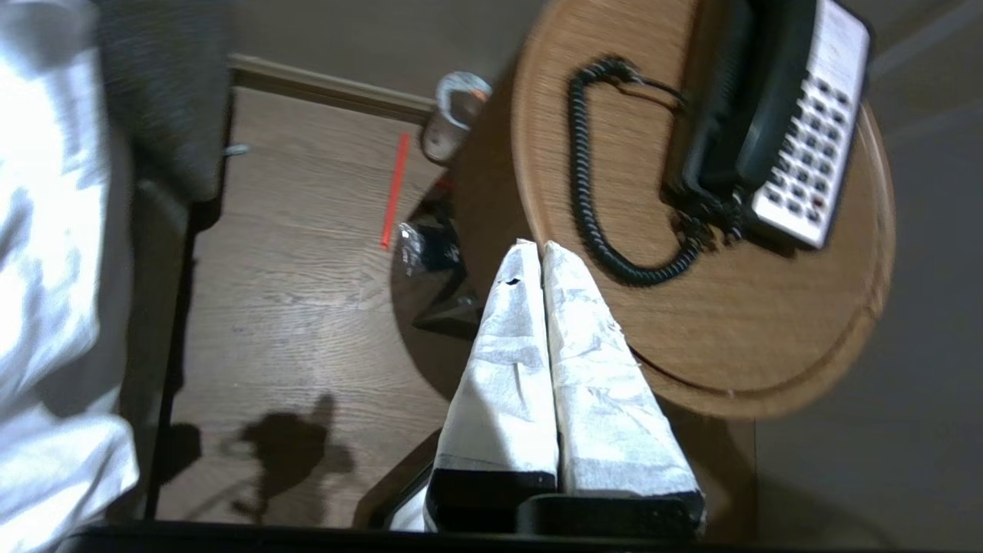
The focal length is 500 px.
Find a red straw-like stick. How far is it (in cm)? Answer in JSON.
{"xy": [404, 139], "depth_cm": 95.5}
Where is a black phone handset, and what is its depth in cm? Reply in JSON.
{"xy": [756, 163], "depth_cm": 34.7}
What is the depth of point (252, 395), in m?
0.80
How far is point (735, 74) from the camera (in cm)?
37.2
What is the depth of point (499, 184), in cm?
37.2
